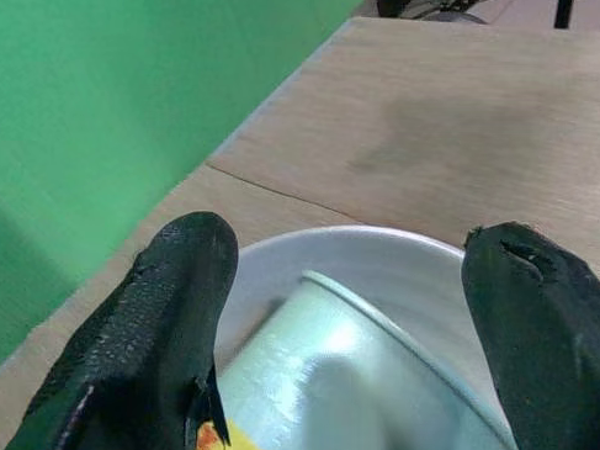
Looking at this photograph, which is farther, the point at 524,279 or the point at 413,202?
the point at 413,202

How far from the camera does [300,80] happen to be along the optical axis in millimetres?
422

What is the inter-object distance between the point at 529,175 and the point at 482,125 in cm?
5.5

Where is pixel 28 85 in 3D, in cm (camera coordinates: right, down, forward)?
(-14.3, -7.4, 26.5)

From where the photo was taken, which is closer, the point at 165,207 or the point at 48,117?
the point at 48,117

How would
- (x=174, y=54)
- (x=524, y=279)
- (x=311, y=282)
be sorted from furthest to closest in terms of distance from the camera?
(x=174, y=54)
(x=311, y=282)
(x=524, y=279)

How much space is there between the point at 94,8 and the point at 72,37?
2.2 centimetres

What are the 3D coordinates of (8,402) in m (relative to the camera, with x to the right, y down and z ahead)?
(-0.161, 0.098, 0.284)

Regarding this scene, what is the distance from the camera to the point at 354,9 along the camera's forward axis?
1.531 feet

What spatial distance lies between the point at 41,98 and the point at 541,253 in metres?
0.272

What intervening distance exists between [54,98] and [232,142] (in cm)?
14.0

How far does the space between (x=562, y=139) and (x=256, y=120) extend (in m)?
0.221

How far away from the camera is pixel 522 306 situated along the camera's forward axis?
0.252 feet

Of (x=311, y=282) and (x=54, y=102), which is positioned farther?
(x=54, y=102)

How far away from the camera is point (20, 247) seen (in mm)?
286

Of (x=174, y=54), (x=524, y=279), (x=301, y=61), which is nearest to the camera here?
(x=524, y=279)

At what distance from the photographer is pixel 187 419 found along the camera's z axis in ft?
0.236

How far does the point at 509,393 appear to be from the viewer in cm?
8.1

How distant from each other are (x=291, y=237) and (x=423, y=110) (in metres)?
0.193

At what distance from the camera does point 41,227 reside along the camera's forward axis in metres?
0.293

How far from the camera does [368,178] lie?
1.046 feet

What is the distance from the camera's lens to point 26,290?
0.974ft

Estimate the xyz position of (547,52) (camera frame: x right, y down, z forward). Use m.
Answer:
(0.177, -0.123, 0.351)
